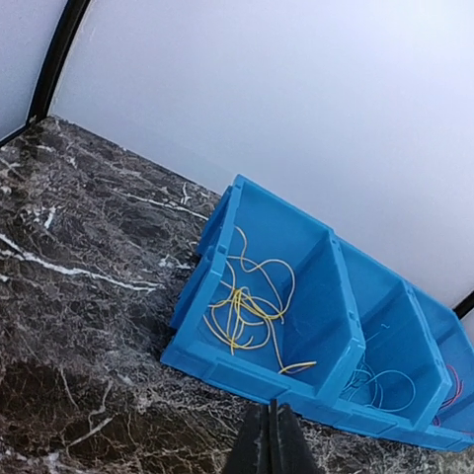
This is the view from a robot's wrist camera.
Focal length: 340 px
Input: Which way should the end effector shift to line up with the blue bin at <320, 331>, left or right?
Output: right
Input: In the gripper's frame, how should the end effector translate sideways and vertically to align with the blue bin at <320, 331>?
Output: 2.2 inches right / 5.5 inches down
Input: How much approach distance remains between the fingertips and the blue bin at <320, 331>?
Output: 8.3 inches
